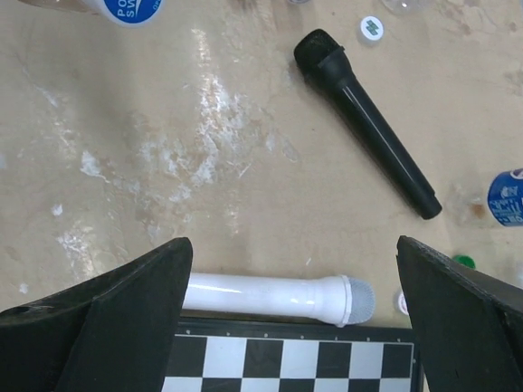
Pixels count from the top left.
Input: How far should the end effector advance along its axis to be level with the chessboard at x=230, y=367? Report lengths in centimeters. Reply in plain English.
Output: The gripper's remaining advance to be level with the chessboard at x=230, y=367 is 0.9 cm.
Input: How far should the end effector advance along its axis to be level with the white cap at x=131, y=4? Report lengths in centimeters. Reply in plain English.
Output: The gripper's remaining advance to be level with the white cap at x=131, y=4 is 6.1 cm.
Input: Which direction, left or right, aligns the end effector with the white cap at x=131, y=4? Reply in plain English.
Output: To reach the white cap at x=131, y=4, the hand has to go left.
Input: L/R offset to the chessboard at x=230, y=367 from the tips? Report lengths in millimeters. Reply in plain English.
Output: Measured sideways from the fingers, the position of the chessboard at x=230, y=367 is 59 mm left.
